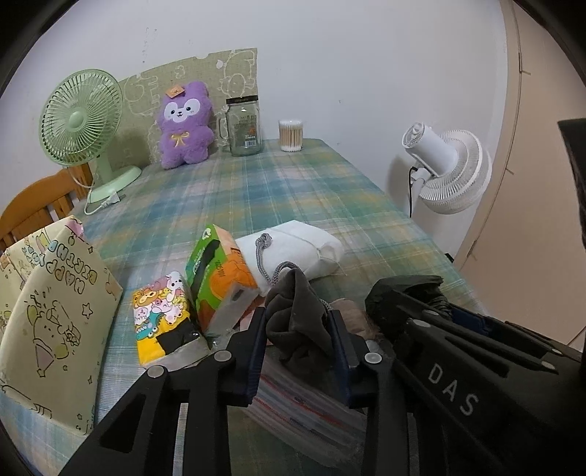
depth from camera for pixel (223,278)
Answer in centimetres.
It's about 13.5cm away.
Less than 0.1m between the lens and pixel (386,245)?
no
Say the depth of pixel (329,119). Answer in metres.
It's about 0.553m away.
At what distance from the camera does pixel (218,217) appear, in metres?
0.275m from the camera.
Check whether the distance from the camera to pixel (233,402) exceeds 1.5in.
yes
